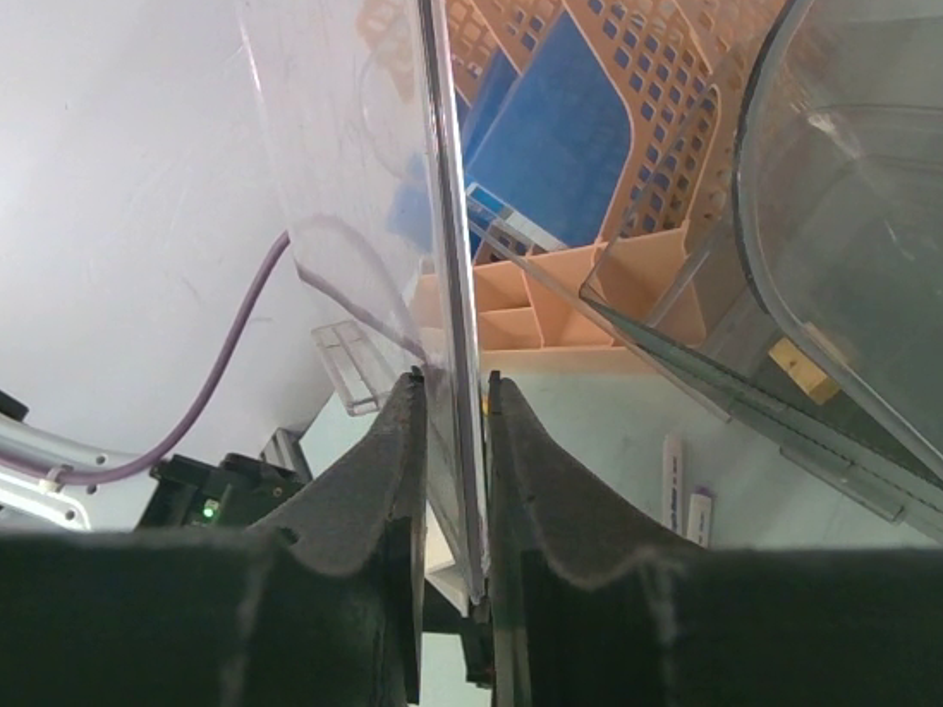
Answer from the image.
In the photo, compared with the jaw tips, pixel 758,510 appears lower.
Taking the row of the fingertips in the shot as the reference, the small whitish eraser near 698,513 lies below it.
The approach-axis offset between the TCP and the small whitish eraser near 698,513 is 4 inches.
